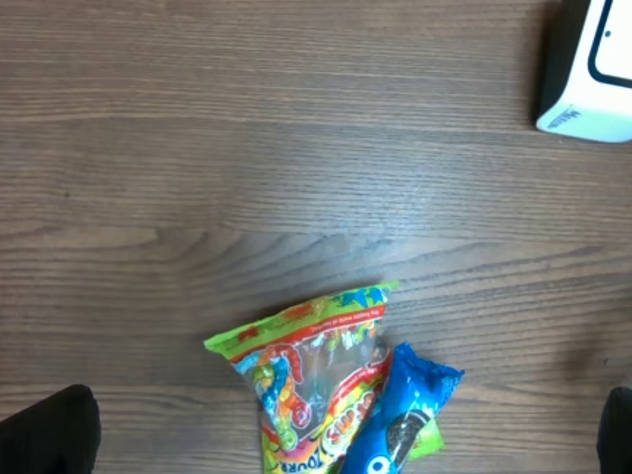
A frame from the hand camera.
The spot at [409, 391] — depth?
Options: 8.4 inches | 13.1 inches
13.1 inches
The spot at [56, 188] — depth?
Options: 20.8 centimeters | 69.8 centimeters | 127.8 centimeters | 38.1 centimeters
38.1 centimeters
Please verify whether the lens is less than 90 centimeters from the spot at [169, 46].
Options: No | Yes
Yes
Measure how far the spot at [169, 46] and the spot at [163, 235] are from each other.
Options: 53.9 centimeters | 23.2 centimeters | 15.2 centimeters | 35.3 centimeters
15.2 centimeters
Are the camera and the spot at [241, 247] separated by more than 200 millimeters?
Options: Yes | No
Yes
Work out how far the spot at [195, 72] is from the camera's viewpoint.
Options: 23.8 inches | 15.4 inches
15.4 inches
